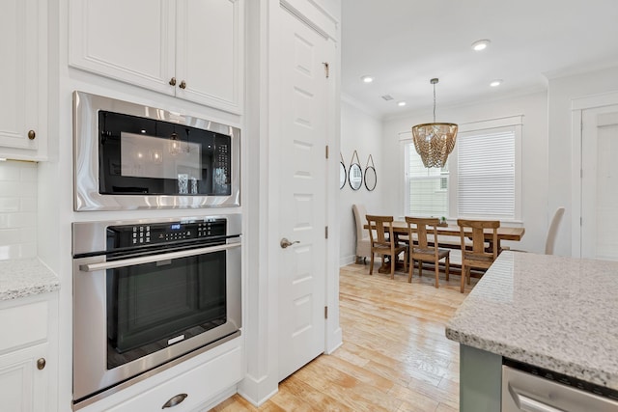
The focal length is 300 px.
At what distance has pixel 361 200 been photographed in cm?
559

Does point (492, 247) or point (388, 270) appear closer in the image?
point (492, 247)

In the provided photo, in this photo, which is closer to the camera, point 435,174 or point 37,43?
point 37,43

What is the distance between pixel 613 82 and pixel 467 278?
3.02m

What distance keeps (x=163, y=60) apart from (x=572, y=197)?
190 inches

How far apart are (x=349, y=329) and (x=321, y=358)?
1.83ft

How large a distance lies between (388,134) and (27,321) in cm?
597

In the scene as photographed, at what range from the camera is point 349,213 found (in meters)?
5.25

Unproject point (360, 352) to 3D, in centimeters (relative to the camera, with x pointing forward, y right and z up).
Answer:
(232, 40, -114)

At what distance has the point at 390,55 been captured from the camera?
3631mm

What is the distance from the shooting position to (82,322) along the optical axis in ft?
3.82

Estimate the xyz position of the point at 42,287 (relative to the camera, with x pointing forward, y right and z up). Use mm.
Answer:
(1077, -960, -292)

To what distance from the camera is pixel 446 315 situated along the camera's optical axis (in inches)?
120

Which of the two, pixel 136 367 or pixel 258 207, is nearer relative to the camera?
pixel 136 367

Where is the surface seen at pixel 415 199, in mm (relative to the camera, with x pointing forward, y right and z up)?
(5840, 2080, 132)

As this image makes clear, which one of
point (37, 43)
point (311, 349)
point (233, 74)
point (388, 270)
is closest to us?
point (37, 43)

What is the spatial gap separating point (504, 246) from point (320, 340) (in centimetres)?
345

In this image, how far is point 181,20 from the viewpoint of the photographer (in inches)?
56.7

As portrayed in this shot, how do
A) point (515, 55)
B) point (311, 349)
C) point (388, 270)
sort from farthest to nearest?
point (388, 270), point (515, 55), point (311, 349)

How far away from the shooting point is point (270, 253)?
5.85 feet

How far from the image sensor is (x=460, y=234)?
154 inches

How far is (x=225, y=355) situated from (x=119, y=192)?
104cm

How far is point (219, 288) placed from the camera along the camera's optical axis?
1644 millimetres
